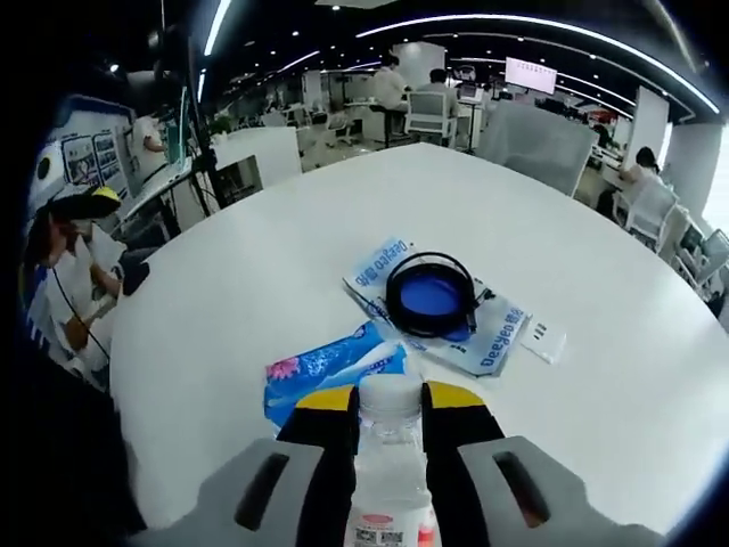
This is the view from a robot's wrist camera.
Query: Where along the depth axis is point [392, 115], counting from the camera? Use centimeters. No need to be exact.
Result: 304
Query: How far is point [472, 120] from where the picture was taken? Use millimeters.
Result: 2832
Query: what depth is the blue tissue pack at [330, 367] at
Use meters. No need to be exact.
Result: 0.21
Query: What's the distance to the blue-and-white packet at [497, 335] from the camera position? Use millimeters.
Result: 245
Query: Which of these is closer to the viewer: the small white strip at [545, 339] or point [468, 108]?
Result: small white strip at [545, 339]
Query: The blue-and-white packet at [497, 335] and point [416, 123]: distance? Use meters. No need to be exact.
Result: 2.99
